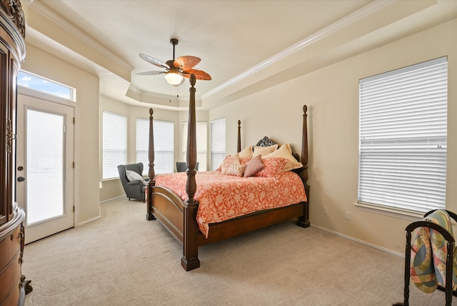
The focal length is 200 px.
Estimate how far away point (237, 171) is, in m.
3.701
